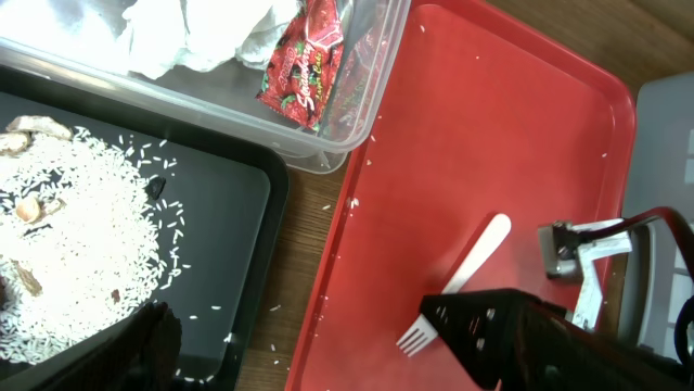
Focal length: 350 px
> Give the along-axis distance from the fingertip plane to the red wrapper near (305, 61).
The red wrapper near (305, 61) is 0.220 m ahead.
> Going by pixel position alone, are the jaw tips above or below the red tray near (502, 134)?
The jaw tips appear below the red tray near (502, 134) in the image.
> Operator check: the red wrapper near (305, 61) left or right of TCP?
Left, that's it.
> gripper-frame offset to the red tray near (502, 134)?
In the end effector's frame, the offset from the fingertips to the red tray near (502, 134) is 0.151 m right, 0.024 m down and 0.265 m forward.
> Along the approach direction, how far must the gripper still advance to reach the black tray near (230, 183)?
0.174 m forward.
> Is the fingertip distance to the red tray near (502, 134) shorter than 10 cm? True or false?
False
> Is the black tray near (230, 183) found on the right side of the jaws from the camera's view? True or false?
False
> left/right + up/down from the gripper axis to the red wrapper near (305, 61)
It's 0.033 m left and 0.047 m up in the gripper's frame.
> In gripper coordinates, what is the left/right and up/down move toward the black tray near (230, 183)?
The alignment correction needed for the black tray near (230, 183) in the tool frame is 0.089 m left and 0.036 m down.
